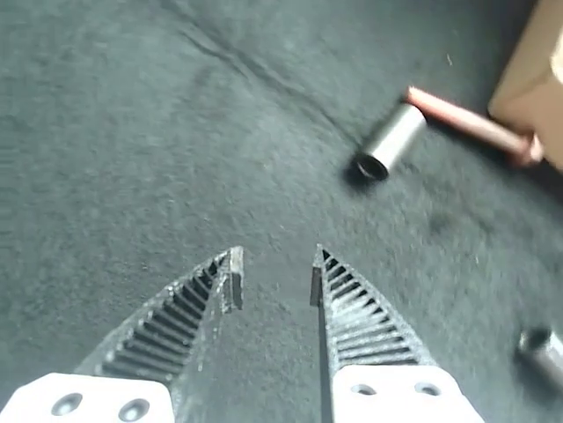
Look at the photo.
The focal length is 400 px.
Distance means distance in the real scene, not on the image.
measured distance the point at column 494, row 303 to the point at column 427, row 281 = 1.4 inches.
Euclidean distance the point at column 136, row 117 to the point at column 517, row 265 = 7.2 inches.
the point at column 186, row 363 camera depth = 3.4 inches.
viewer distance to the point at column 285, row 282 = 6.2 inches.
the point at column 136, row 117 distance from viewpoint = 6.2 inches.
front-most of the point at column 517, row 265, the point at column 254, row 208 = The point at column 254, row 208.
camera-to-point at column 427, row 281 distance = 6.9 inches.
